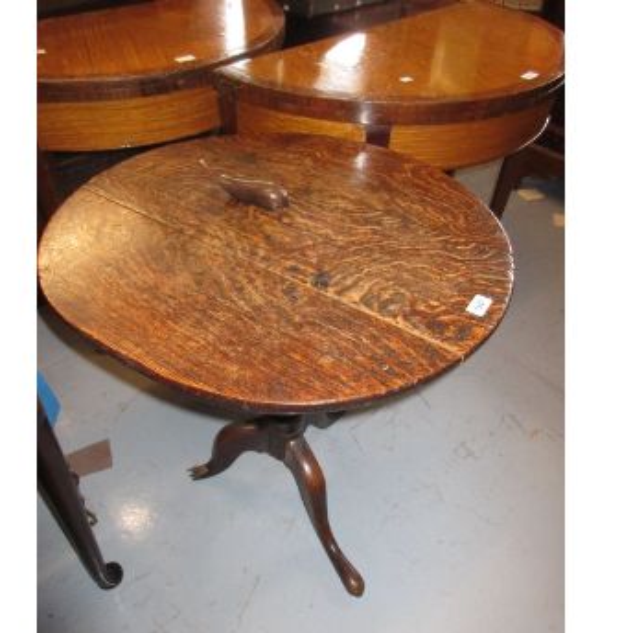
- In terms of distance from the camera, does the tilt-top table at (x=278, y=286) exceed the surface at (x=324, y=124)? Answer yes or no.
= no
- In terms of distance from the camera, does the surface at (x=188, y=207) exceed the surface at (x=254, y=383)? Answer yes or no.
= yes
- Find the distance between the surface at (x=124, y=218) and the camera. Use cm. Just the number.
= 117.1
- how far between the tilt-top table at (x=278, y=286) and the surface at (x=254, y=383)
Use cm. Just the number.
= 20.8
- What is the distance between the surface at (x=124, y=218) and the surface at (x=324, y=124), measured point to point (cm)? Just the number.
= 58.2
